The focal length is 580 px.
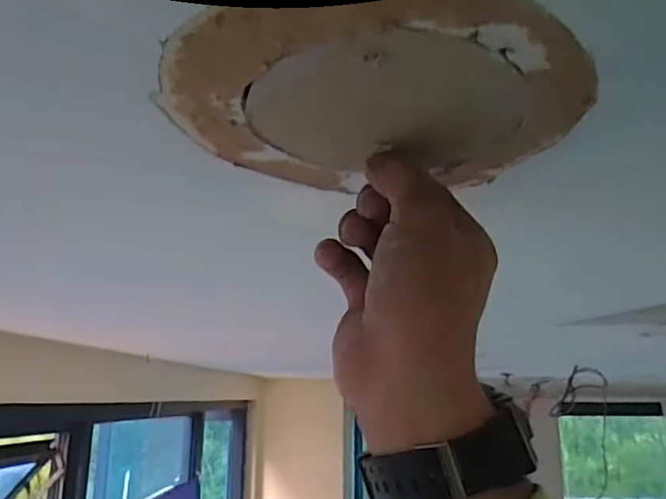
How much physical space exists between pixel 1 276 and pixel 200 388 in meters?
0.694

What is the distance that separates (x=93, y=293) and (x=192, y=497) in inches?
58.61

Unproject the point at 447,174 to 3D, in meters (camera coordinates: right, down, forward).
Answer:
(0.060, -0.040, 0.305)

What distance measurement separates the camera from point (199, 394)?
6.052 ft

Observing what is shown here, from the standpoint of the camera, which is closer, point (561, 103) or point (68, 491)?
point (561, 103)

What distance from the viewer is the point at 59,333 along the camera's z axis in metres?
1.545

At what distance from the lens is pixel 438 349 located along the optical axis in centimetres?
22.1

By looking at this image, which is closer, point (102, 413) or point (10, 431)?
point (10, 431)

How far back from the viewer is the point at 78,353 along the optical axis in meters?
1.593

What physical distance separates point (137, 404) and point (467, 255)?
1.732 m

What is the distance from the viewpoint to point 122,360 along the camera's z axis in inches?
66.18

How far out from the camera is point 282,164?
303 millimetres

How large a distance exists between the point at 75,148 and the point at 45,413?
0.725 metres

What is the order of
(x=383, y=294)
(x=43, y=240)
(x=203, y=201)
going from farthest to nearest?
(x=203, y=201)
(x=43, y=240)
(x=383, y=294)

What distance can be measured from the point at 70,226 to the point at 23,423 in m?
0.538

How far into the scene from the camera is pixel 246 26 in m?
0.191

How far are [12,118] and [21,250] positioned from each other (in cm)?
32.0

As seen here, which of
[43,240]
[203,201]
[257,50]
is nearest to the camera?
[257,50]

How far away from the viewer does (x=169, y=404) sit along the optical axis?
1.841 m

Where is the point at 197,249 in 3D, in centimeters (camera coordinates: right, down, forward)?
(-40.2, -0.1, 171.8)

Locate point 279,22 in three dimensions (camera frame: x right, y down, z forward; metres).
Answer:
(-0.018, -0.075, 0.191)

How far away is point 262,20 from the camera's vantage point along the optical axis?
0.190m

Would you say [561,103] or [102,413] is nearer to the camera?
[561,103]
